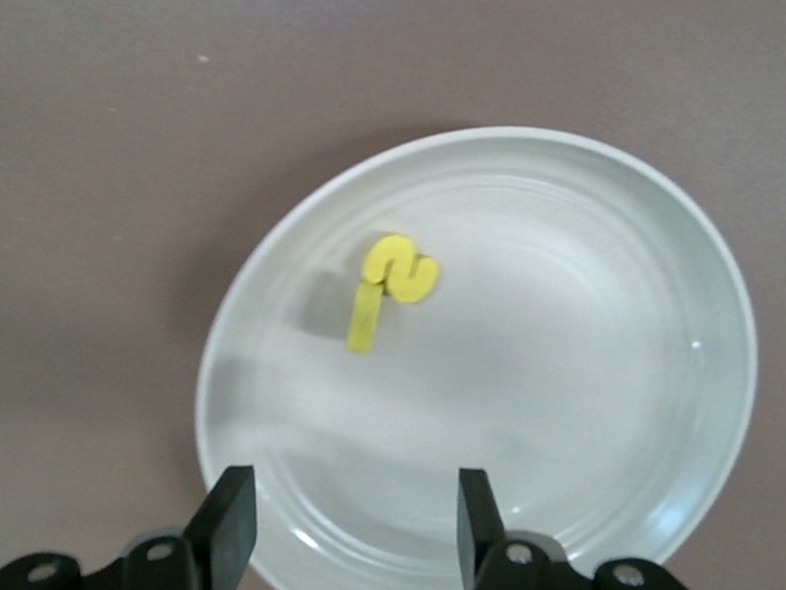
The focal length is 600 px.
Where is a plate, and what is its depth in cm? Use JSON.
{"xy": [574, 361], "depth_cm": 23.1}
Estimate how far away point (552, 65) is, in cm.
20.4
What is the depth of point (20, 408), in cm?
21.0
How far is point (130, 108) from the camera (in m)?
0.189
